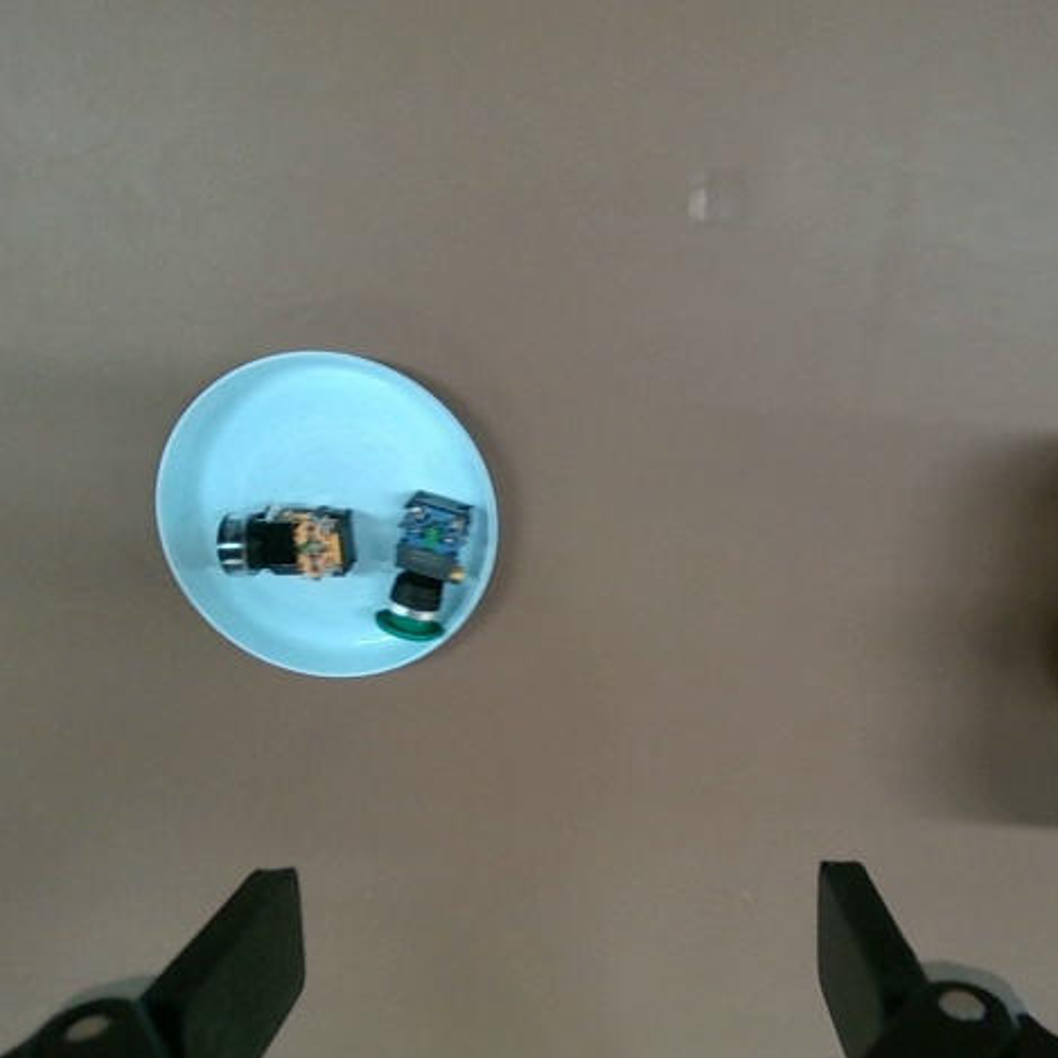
true width of the light blue plate (mm):
186
the light blue plate distance to camera (mm):
480
